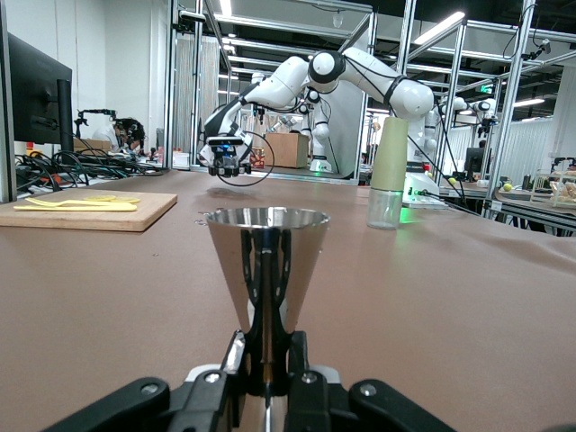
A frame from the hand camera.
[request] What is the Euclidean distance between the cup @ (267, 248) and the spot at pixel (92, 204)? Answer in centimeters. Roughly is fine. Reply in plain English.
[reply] Measured point to point, the cup @ (267, 248) and the spot at pixel (92, 204) are 59 cm apart.
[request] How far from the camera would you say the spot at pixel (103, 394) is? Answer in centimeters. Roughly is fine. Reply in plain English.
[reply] The spot at pixel (103, 394) lies at roughly 19 cm from the camera.
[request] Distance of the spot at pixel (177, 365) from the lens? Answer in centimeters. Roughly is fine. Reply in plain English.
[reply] The spot at pixel (177, 365) lies at roughly 22 cm from the camera.
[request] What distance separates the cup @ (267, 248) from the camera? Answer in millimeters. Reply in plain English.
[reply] The camera sees the cup @ (267, 248) at a depth of 120 mm.
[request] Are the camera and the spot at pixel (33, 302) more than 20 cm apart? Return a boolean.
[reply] True
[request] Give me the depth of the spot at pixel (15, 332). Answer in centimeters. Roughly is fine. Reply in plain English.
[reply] From the lens, the spot at pixel (15, 332) is about 24 cm away.
